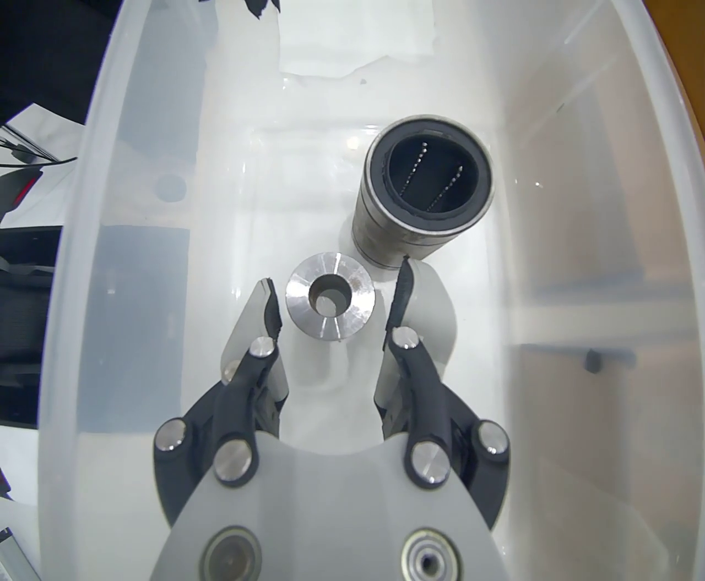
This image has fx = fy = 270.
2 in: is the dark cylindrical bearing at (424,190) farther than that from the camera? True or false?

True.

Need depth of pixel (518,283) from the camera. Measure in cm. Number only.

15.5

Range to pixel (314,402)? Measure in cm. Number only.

15.3

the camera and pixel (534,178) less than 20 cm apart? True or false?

True.

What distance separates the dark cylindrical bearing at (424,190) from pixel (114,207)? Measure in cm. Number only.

12.1

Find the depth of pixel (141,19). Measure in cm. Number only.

8.0

